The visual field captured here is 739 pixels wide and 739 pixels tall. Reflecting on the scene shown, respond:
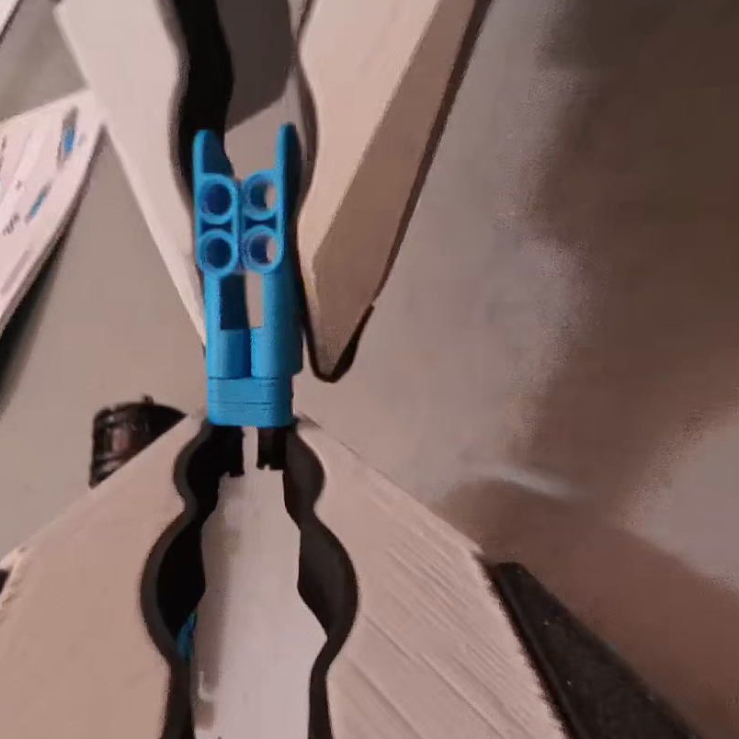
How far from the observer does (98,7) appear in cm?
12.2

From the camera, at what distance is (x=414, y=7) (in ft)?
0.355

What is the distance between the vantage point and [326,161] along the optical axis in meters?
0.116

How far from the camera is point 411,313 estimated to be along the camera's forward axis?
0.207m

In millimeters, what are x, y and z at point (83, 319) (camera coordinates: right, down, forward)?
(-116, -18, 291)

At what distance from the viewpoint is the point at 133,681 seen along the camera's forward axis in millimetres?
71

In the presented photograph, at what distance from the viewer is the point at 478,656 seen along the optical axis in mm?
80

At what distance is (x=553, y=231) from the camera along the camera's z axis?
0.197 meters

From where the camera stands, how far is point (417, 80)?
0.112m

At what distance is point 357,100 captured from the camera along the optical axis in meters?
0.113
